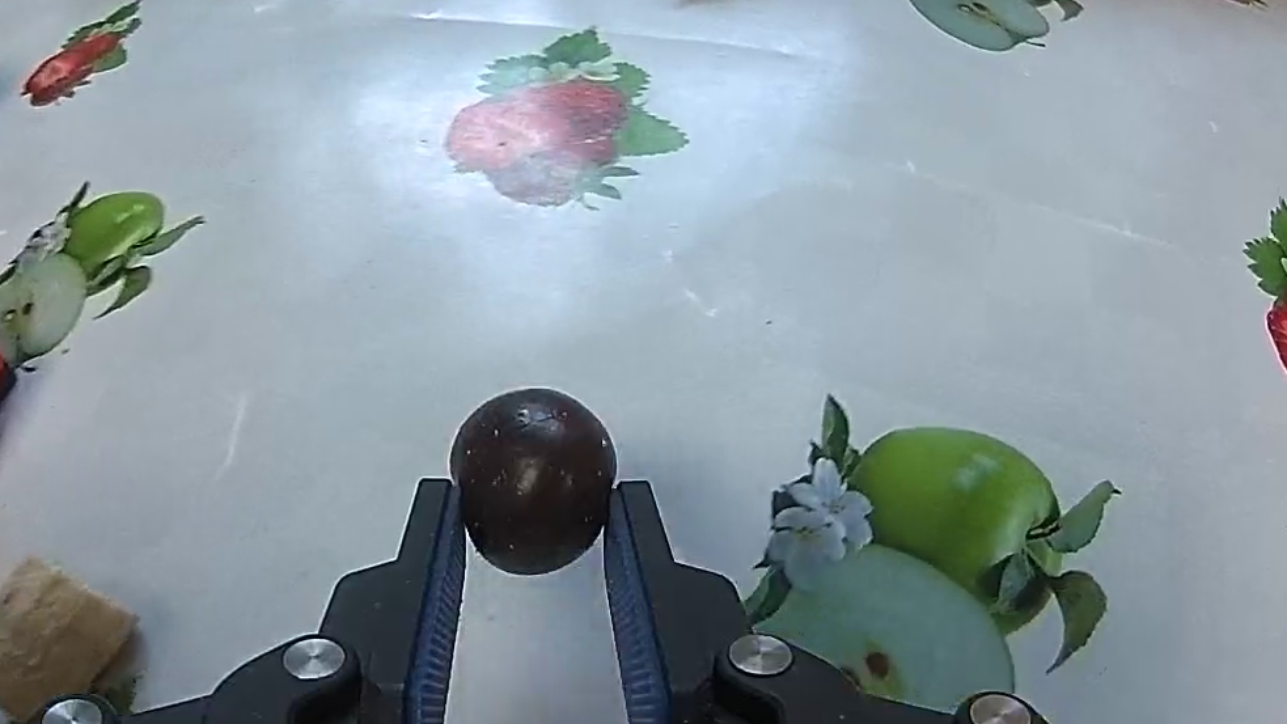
I need the width of the dark round fruit at (532, 461). In centimetres, please.
=> 2.4 cm.
What is the distance between the dark round fruit at (532, 461) and the green fruit at (953, 496), measured point to point? In centimetres, please.
=> 10.0 cm.
